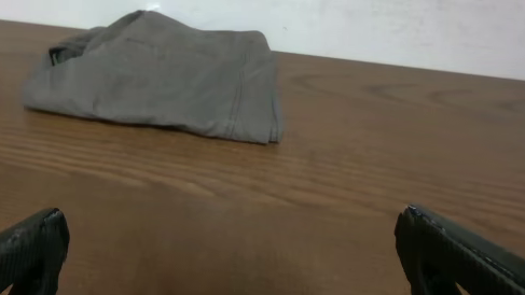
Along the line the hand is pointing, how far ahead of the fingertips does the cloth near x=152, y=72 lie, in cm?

Roughly 34.9 centimetres ahead of the tips.

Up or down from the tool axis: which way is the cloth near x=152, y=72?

Move down.

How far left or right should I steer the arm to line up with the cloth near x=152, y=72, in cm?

Looks like 10.4 centimetres left.

